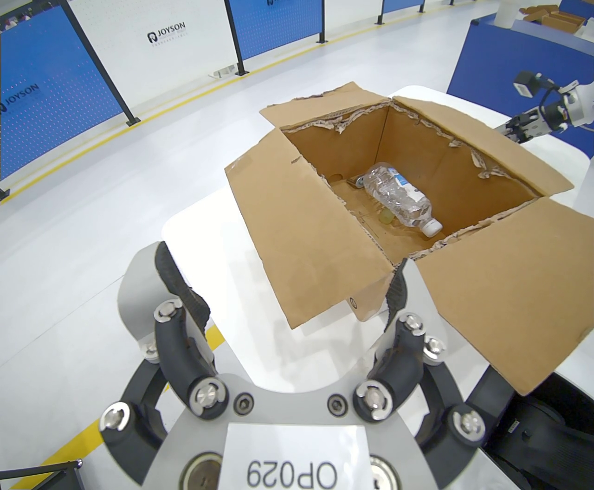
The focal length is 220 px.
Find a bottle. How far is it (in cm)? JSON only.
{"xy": [403, 201], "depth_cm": 40.6}
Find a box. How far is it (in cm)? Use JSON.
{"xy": [508, 271], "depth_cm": 18.8}
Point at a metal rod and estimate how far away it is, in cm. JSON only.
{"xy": [112, 89], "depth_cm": 195.2}
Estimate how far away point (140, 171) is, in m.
1.694
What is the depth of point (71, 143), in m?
2.039
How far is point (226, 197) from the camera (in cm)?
52.2
